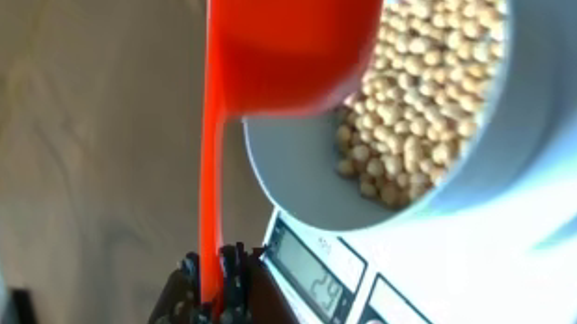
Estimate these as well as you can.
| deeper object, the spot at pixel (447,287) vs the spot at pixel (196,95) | spot at pixel (196,95) |
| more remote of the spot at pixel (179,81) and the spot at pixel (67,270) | spot at pixel (67,270) |
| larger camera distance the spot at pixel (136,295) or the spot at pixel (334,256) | spot at pixel (136,295) |
